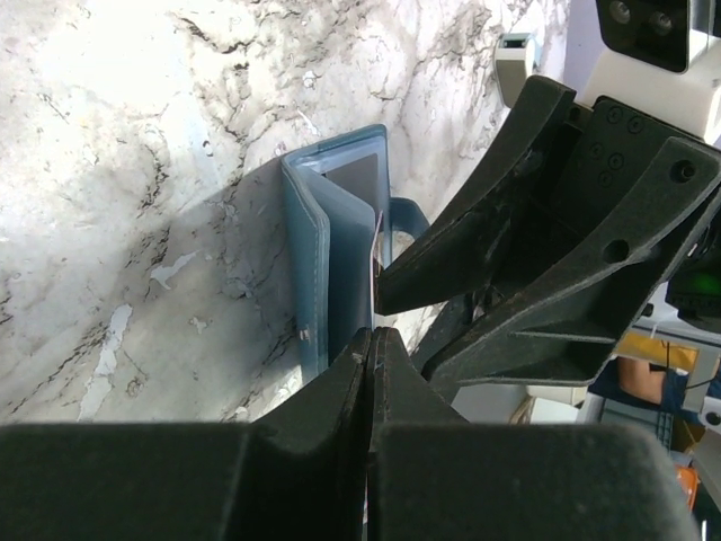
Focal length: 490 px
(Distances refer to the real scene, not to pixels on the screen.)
The estimated distance from pixel column 395, row 71 to pixel column 278, row 231 is 11.9 centimeters.
When pixel column 143, row 33 and pixel column 5, row 152 are compared by distance to the camera, the closer is pixel column 5, row 152.
Taking depth into account, pixel column 96, row 347 and pixel column 629, row 25 are 21.9 centimeters apart.
From the lens, pixel column 96, row 347 is about 15.1 centimeters away.
Seen from the camera, pixel column 629, row 25 lies at a depth of 18.0 centimeters.
